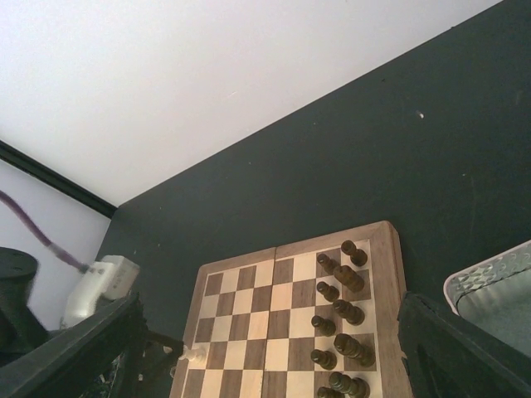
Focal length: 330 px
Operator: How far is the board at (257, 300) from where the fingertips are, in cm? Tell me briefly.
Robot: roughly 30.2 centimeters
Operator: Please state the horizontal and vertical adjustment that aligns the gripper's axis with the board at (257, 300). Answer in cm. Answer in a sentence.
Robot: Move the gripper 1.2 centimeters left and 20.4 centimeters down.
